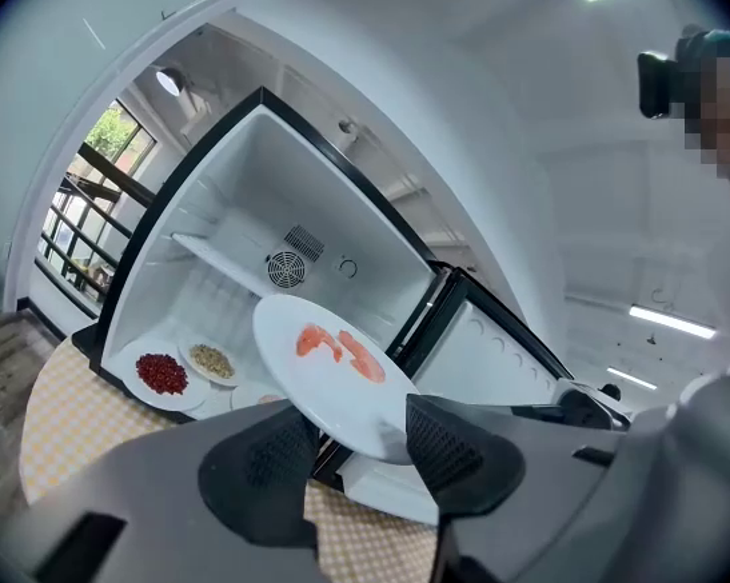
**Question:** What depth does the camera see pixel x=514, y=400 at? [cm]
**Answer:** 31.8

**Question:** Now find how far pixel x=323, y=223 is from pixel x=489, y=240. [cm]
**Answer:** 171.3

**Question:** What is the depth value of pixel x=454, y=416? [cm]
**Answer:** 6.7

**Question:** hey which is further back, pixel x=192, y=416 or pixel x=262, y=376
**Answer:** pixel x=262, y=376

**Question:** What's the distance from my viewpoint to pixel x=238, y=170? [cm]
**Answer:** 25.7

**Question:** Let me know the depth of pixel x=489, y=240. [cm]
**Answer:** 161.3

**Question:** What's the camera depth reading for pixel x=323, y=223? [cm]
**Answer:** 42.1

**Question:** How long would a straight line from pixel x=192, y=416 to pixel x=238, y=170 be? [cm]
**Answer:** 38.6

